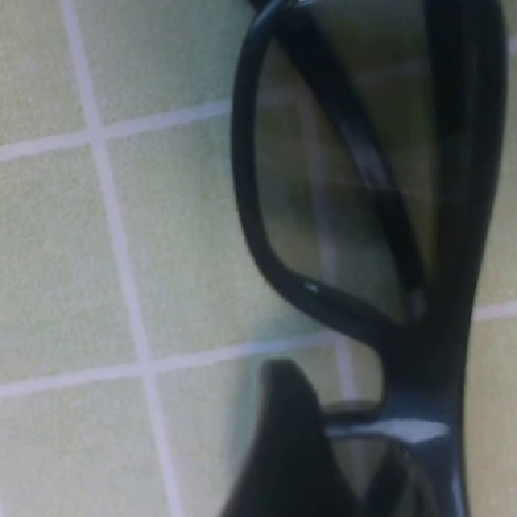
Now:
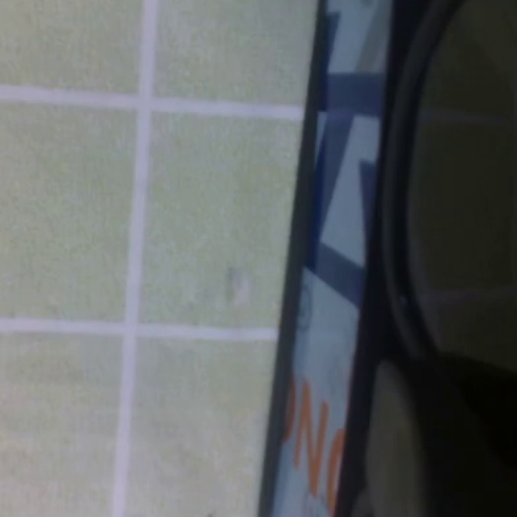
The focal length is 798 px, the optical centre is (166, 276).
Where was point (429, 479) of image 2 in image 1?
on the gripper
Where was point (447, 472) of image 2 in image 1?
on the gripper
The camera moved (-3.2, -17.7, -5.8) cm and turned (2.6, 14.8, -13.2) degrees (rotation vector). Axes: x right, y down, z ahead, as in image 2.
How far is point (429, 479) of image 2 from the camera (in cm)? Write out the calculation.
Match in image 1: it moves with the camera, so can't triangulate
Depth by eye: about 7.8 cm
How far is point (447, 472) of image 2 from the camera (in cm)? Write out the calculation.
Match in image 1: it moves with the camera, so can't triangulate
Depth by eye: about 8.0 cm
